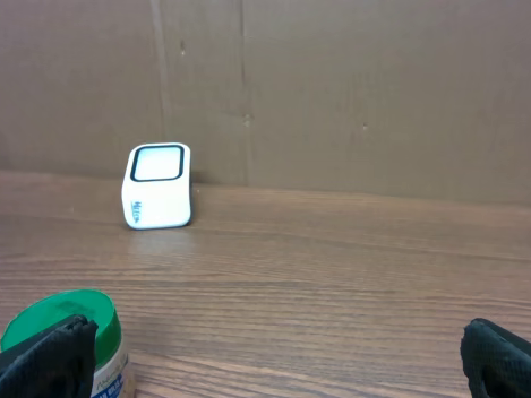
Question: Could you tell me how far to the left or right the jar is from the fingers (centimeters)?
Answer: 14.0 centimetres left

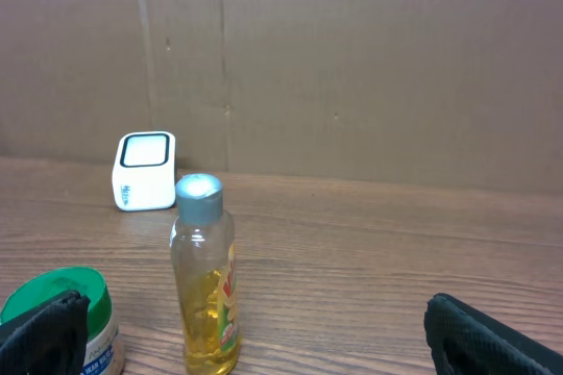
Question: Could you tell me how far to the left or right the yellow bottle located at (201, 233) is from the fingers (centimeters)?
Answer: 4.3 centimetres left

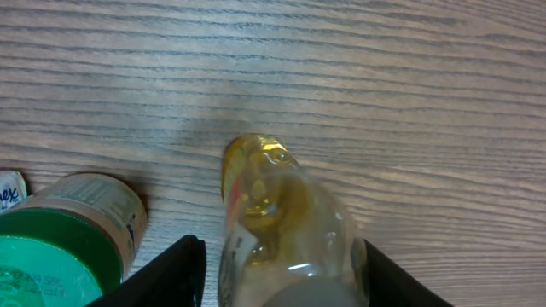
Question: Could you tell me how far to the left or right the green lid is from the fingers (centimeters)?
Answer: 8.1 centimetres left

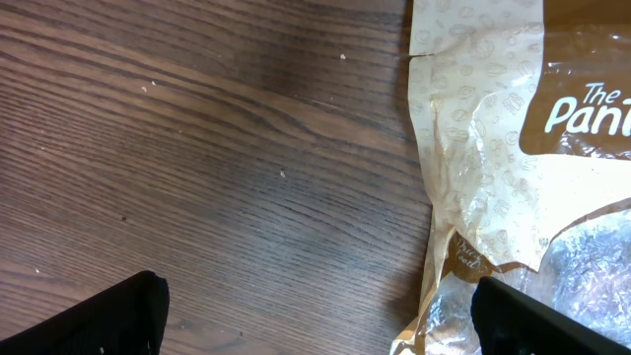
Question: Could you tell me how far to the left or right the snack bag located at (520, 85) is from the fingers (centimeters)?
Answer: 7.2 centimetres right

